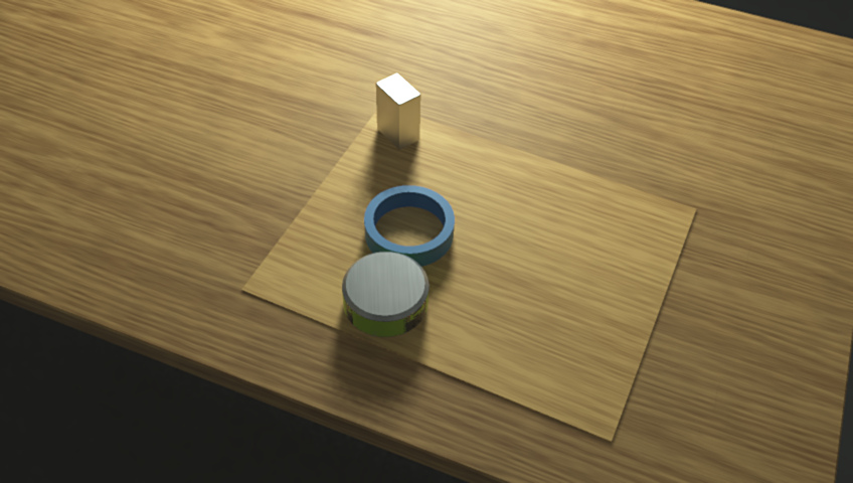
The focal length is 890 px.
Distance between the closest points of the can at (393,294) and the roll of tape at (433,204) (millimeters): 7 mm
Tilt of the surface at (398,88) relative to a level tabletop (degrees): 0°
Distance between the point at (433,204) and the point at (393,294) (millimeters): 143 mm
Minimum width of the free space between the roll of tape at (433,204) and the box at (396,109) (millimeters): 79 mm
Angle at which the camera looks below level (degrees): 50°
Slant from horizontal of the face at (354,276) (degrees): 1°
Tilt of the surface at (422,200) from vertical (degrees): 0°
